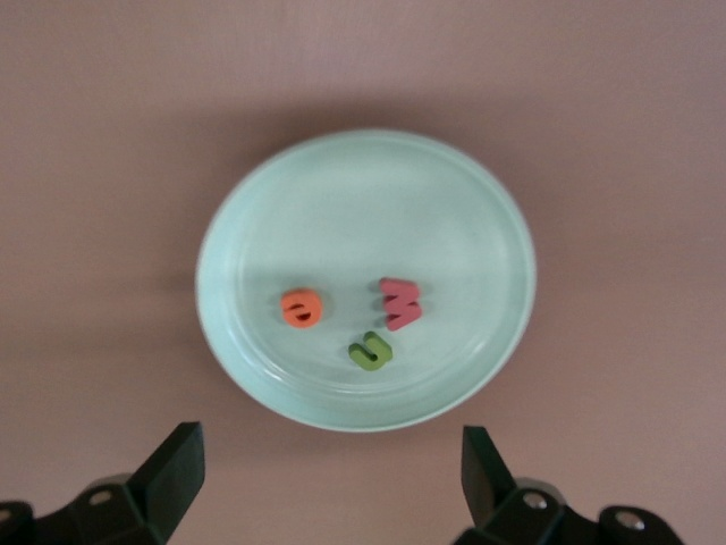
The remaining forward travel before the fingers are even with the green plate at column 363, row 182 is 10 cm.
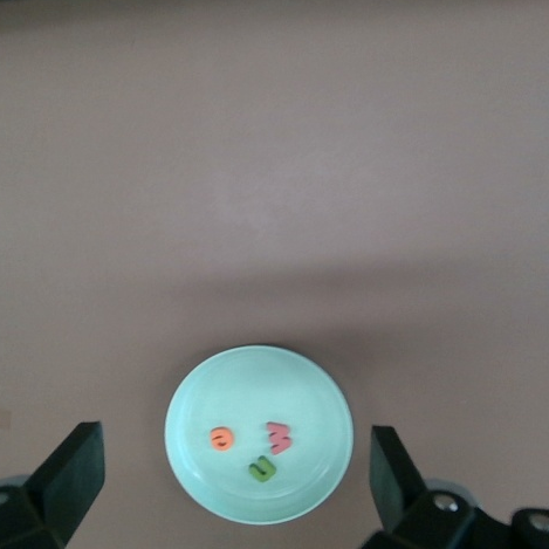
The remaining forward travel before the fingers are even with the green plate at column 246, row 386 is 32 cm.
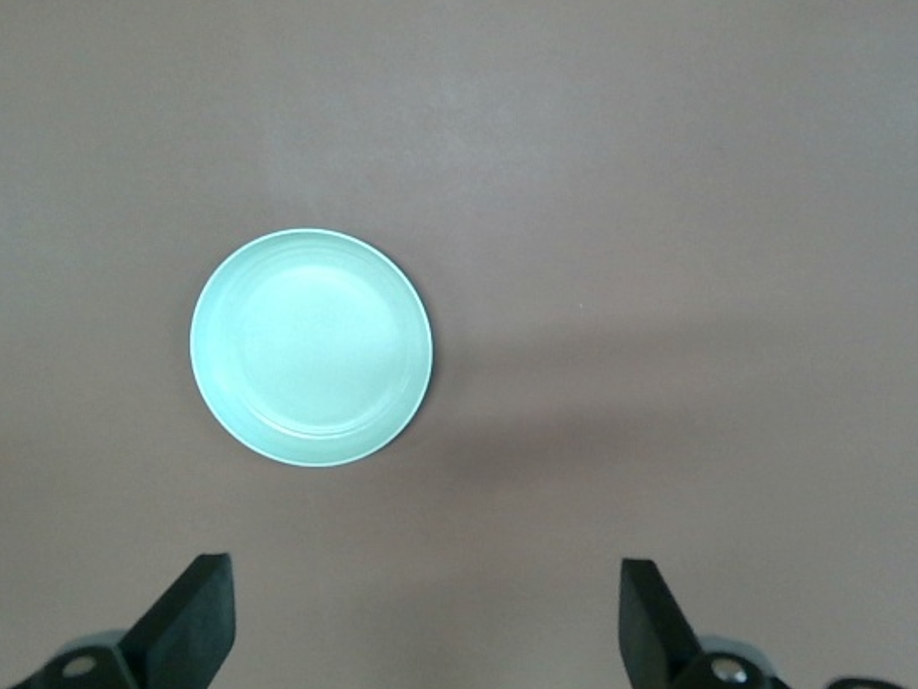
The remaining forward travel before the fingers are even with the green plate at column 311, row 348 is 40 cm.
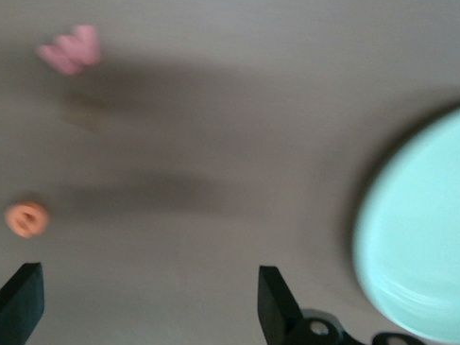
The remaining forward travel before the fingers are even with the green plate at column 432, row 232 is 11 cm.
